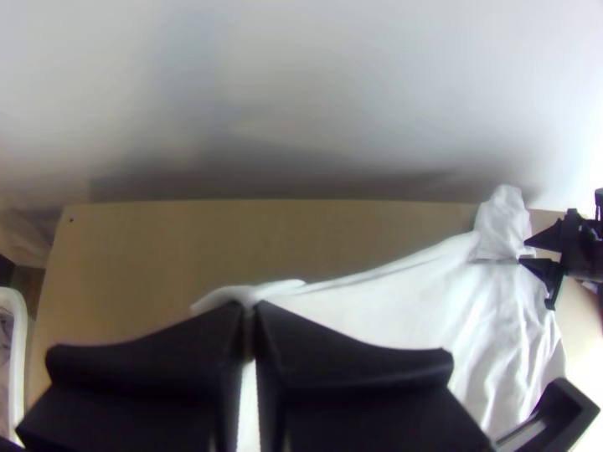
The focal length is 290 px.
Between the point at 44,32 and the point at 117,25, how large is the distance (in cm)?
11.5

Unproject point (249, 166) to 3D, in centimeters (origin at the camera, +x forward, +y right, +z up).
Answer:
(48.4, -8.8, 10.3)

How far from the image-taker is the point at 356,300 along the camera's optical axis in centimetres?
31.4

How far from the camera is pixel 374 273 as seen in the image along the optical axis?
33.0cm

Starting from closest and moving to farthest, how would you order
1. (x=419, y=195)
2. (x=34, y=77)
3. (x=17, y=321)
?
(x=17, y=321) → (x=34, y=77) → (x=419, y=195)

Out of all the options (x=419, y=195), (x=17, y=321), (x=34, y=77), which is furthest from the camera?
(x=419, y=195)

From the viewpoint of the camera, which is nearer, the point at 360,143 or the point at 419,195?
the point at 360,143

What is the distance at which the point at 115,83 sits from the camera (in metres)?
0.30

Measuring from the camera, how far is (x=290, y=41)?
0.991 ft

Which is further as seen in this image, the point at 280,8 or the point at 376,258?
the point at 376,258

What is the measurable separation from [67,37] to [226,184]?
1.244 feet

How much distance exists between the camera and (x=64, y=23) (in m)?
0.20

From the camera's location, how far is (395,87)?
0.37m

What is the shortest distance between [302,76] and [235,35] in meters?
0.10

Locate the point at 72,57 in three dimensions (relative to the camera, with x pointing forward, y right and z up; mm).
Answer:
(245, -291, 235)

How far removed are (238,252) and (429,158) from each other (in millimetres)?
395

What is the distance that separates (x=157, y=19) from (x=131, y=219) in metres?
0.26

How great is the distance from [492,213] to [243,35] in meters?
0.45

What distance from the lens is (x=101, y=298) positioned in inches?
10.95

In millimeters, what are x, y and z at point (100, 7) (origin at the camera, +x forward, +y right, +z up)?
(203, -219, 266)

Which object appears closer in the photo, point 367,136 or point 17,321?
point 17,321

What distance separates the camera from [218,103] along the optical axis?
36.9 cm

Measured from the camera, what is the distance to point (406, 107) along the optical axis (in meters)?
0.40
